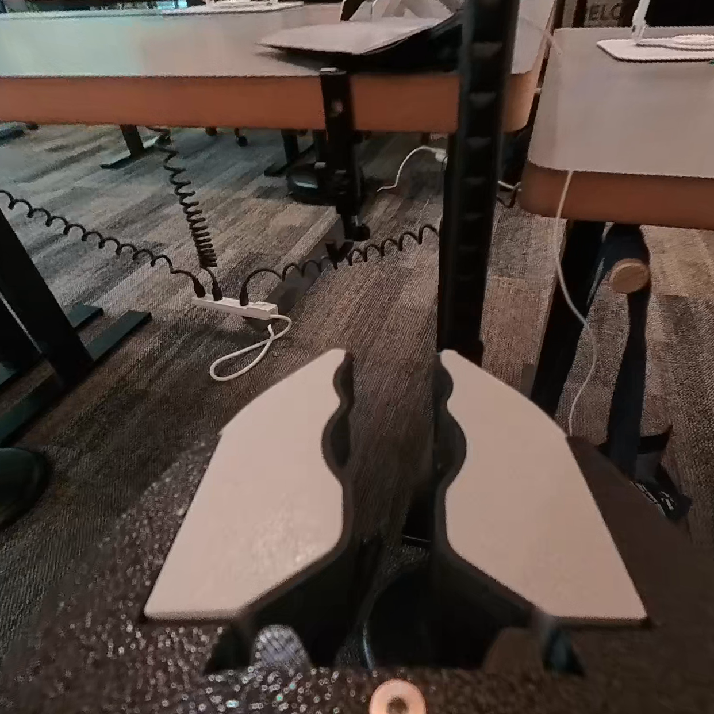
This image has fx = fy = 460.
Which of the spot at pixel (461, 254) and the spot at pixel (98, 537) is the camera farther from?
A: the spot at pixel (461, 254) B: the spot at pixel (98, 537)
B
From the camera's point of view, which is nearer: the spot at pixel (251, 158) or the spot at pixel (32, 31)?
A: the spot at pixel (251, 158) B: the spot at pixel (32, 31)
B
Give me the depth of the spot at pixel (412, 139).
A: 31.8 inches B: 60.1 inches C: 16.8 inches D: 113.4 inches
D
Is the gap between the camera and the spot at pixel (200, 438) smaller than 90 inches?
A: Yes B: No
A
